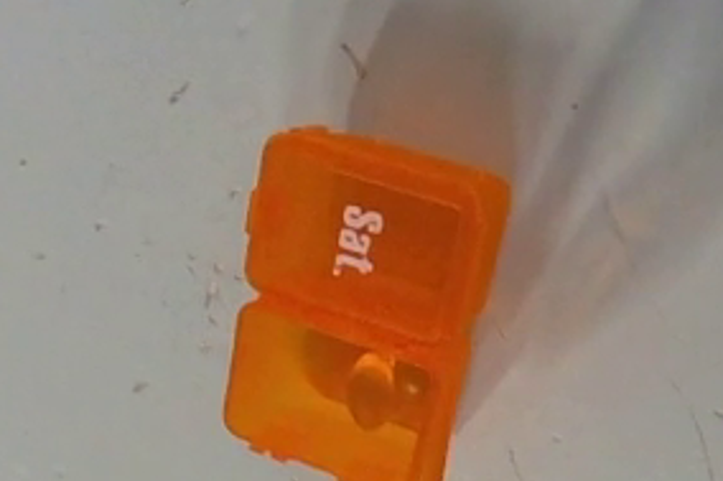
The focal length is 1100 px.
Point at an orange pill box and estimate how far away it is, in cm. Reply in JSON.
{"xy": [372, 215], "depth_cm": 17.5}
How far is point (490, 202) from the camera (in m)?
0.175
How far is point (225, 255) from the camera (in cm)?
21.6
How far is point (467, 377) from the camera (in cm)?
20.3
